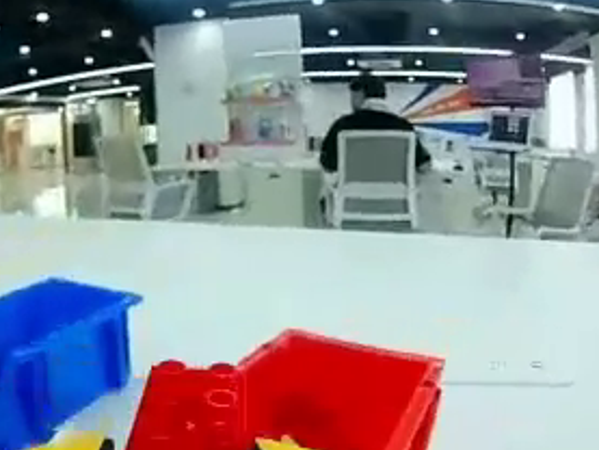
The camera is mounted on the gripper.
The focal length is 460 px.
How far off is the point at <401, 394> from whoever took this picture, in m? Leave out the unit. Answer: 0.257
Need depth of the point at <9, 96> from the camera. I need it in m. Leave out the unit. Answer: 4.201
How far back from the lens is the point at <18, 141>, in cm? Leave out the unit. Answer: 406.6
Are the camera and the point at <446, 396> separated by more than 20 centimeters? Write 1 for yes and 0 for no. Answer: 1
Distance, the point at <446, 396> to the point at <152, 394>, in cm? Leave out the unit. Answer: 31.1
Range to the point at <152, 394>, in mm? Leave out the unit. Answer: 113
